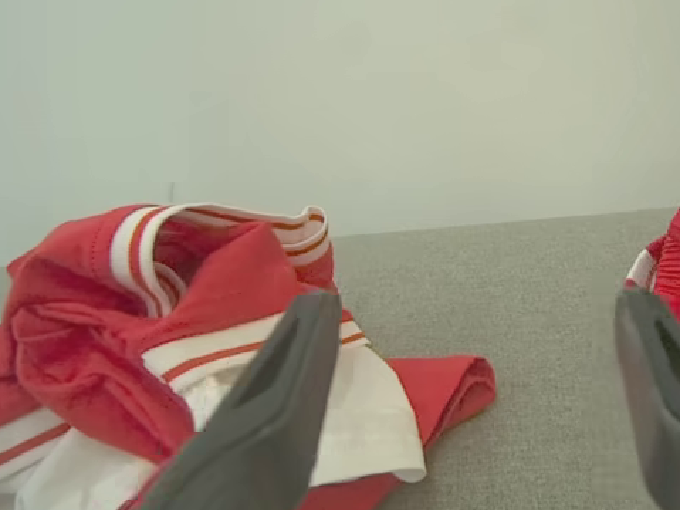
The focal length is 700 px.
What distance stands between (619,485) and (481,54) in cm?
43.0

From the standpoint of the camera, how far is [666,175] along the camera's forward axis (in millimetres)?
590

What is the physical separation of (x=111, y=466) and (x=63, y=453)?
0.018 m

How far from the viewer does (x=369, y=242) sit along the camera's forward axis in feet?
1.703

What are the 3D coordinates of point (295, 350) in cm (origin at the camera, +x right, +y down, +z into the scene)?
(-0.6, 1.3, 10.1)

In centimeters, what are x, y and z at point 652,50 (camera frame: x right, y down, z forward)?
(26.1, -17.6, 56.0)

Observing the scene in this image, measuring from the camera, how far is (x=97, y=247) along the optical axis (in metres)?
0.260

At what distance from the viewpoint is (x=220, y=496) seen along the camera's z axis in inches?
3.02

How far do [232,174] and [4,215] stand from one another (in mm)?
216

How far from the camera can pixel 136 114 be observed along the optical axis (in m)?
0.663

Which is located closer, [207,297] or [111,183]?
[207,297]

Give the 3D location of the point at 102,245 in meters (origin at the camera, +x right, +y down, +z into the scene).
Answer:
(-0.078, -0.003, 0.260)

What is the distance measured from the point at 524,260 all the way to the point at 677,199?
254 mm

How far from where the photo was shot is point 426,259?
18.38 inches

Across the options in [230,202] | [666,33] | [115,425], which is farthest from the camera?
[230,202]

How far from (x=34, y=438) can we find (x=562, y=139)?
1.566 feet

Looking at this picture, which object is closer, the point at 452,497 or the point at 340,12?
the point at 452,497

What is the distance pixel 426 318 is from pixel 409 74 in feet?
0.957

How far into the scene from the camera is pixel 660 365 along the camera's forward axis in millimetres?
88

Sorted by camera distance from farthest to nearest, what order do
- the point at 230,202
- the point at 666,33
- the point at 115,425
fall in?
the point at 230,202 → the point at 666,33 → the point at 115,425

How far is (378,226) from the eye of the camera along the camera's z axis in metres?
0.657

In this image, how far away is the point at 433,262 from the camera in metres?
0.460
